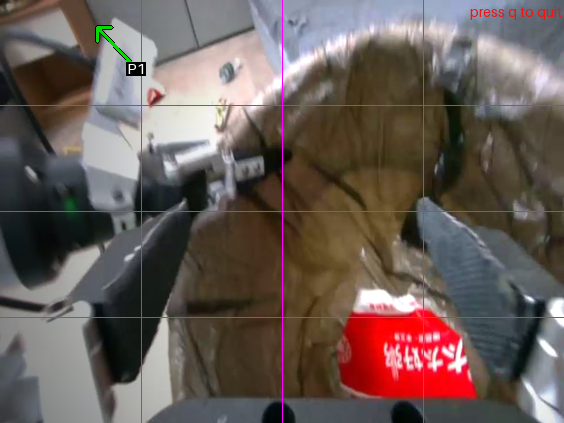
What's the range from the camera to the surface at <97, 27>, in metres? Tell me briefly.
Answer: The surface at <97, 27> sits about 1.7 m away.
